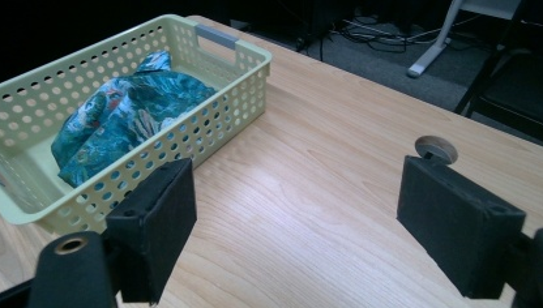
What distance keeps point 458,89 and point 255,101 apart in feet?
5.08

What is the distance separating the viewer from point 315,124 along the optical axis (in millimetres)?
383

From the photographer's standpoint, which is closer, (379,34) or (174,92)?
(174,92)

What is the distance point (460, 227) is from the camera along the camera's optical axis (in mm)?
71

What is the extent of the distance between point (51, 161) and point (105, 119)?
97 millimetres

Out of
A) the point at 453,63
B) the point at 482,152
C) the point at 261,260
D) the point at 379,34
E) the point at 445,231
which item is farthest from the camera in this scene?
the point at 379,34

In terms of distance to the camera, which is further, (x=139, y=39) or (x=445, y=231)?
(x=139, y=39)

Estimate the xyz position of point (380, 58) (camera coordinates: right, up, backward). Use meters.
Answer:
(0.658, 0.580, -1.709)

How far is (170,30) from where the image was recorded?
1.421 ft

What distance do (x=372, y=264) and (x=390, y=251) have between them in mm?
23

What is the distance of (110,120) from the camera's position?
0.925 feet

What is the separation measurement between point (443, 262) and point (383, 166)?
0.27 metres

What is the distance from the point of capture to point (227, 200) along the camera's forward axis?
1.008 ft

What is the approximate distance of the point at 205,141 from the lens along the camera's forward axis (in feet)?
1.06

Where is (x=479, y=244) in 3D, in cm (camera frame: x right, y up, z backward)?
(4.8, -2.1, -6.5)

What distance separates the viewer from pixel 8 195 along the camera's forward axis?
222mm

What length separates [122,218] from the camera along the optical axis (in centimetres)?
6.2

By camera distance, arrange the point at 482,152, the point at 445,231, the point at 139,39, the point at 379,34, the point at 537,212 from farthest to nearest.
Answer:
the point at 379,34, the point at 139,39, the point at 482,152, the point at 537,212, the point at 445,231

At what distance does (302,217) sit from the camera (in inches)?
11.54

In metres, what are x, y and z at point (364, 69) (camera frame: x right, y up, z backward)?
(0.537, 0.484, -1.629)

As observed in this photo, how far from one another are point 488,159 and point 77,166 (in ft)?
1.45

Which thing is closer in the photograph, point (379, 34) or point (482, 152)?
point (482, 152)

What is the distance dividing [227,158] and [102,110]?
15.0 centimetres
